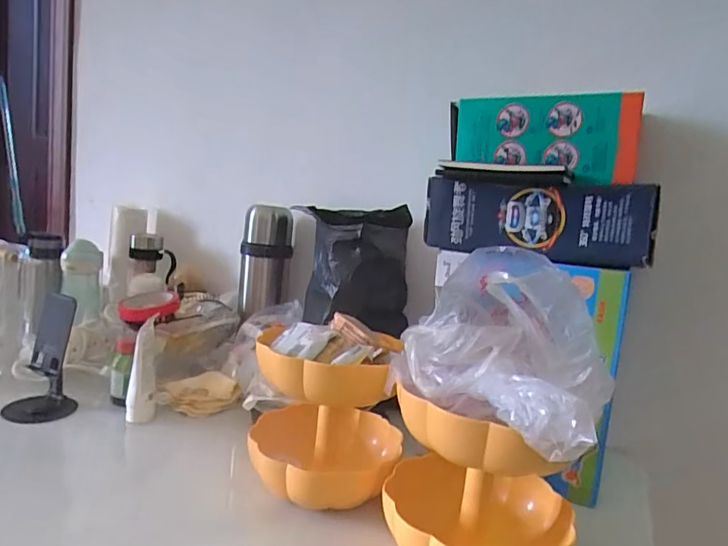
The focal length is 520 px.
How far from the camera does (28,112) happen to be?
5.625 feet

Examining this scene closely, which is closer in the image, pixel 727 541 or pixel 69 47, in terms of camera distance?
pixel 727 541

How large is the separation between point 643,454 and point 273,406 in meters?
0.563

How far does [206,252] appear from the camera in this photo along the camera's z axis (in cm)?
119.2

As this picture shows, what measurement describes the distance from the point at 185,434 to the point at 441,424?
0.493 meters

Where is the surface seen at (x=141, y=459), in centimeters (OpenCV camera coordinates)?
(-34.0, 28.4, 79.0)

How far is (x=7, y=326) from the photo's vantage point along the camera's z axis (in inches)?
36.58

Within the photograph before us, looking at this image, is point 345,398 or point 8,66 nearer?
point 345,398

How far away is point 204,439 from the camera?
2.571ft

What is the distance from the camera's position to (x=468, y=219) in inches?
25.80

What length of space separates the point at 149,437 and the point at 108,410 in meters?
0.071

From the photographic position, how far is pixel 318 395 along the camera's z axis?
1.770ft

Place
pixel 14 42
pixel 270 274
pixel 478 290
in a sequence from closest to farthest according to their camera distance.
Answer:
pixel 478 290 → pixel 270 274 → pixel 14 42

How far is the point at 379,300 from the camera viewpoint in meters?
0.805

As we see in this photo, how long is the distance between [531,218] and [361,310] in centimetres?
30.4

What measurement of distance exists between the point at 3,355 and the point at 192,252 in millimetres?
415

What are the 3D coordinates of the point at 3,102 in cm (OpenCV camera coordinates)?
(-122.7, -58.1, 176.4)

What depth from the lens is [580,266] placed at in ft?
2.020

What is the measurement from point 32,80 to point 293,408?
5.211 ft

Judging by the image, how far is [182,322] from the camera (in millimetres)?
846

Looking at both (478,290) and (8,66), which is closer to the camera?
(478,290)

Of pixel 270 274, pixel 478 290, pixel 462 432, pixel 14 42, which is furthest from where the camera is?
pixel 14 42

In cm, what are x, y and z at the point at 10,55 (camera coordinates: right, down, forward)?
(-113.6, -69.7, 166.2)
